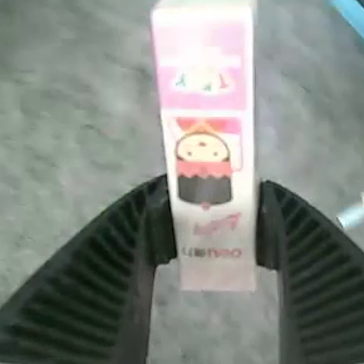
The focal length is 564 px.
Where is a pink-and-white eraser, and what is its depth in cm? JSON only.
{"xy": [205, 94], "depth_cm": 10.9}
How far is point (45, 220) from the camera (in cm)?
21.9
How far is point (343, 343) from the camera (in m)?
0.085
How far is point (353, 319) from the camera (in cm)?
9.0
